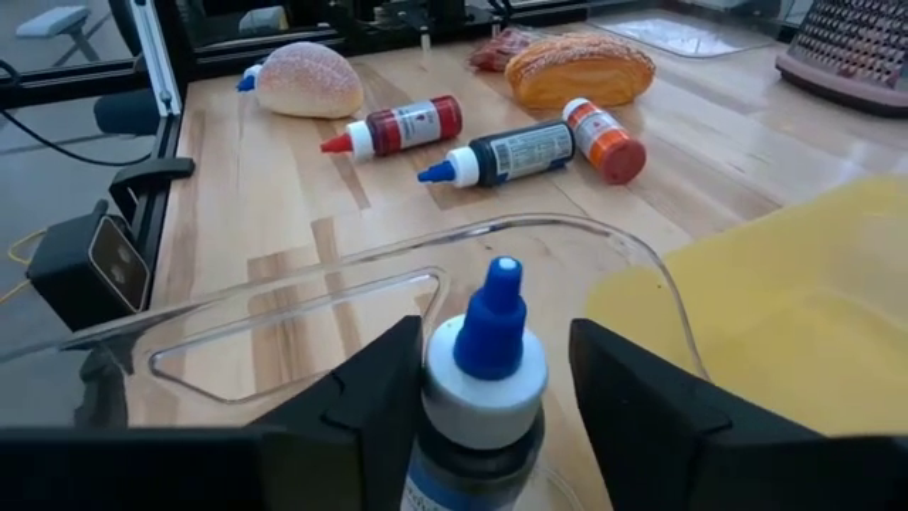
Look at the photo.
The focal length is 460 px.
> Pushing the yellow bin at 792,283 from its right side in the image, would it travel toward the middle or the edge of the photo?
The middle.
> If an object at the centre and the yellow bin at 792,283 were listed from right to left, would the yellow bin at 792,283 be listed after or before the centre object?
Before.
